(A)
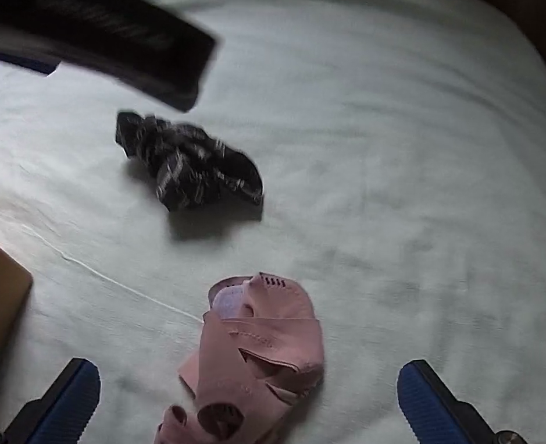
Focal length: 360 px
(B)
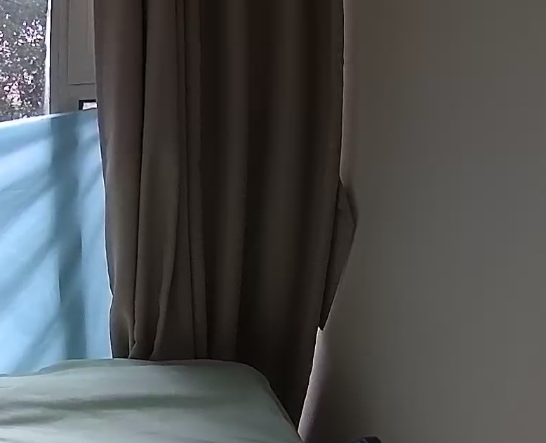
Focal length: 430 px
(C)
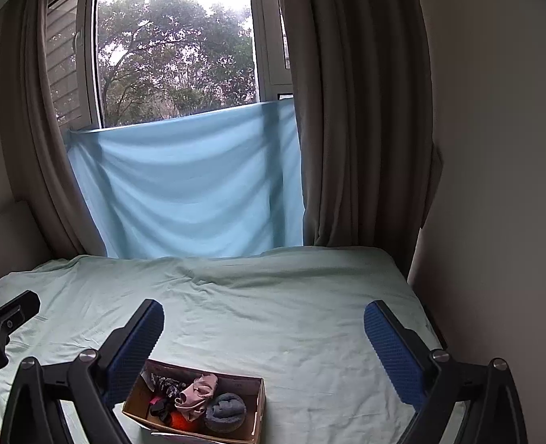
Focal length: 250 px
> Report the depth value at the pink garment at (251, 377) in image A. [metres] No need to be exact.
0.15 metres
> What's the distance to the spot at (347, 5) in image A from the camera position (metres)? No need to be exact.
0.40 metres
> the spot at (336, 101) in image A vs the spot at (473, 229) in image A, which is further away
the spot at (336, 101) in image A
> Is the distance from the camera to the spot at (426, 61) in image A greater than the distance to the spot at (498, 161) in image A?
yep
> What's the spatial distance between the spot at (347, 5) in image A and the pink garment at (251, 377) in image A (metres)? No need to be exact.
0.45 metres
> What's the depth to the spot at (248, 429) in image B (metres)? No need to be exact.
0.78 metres
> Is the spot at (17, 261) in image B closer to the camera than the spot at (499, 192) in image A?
nope
